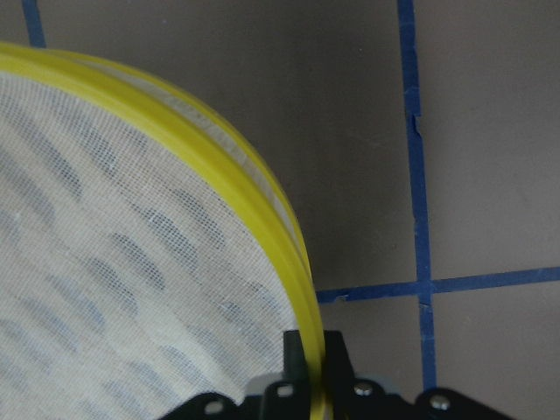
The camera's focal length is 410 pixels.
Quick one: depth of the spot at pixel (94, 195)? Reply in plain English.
Relative to the camera, the spot at pixel (94, 195) sits at a depth of 5.8 inches.
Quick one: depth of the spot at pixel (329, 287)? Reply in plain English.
Relative to the camera, the spot at pixel (329, 287) sits at a depth of 11.2 inches.
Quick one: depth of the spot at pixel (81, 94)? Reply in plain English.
Relative to the camera, the spot at pixel (81, 94) sits at a depth of 4.4 inches.
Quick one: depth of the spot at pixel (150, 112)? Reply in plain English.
Relative to the camera, the spot at pixel (150, 112) sits at a depth of 4.4 inches.
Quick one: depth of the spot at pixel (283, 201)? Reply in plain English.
Relative to the camera, the spot at pixel (283, 201) sits at a depth of 5.8 inches.
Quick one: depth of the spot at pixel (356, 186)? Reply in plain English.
Relative to the camera, the spot at pixel (356, 186) sits at a depth of 10.7 inches.
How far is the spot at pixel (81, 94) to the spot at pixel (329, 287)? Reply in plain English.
The distance separating the spot at pixel (81, 94) and the spot at pixel (329, 287) is roughly 8.4 inches.
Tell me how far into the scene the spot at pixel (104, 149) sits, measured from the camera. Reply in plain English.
From the lens, the spot at pixel (104, 149) is about 5.5 inches away.
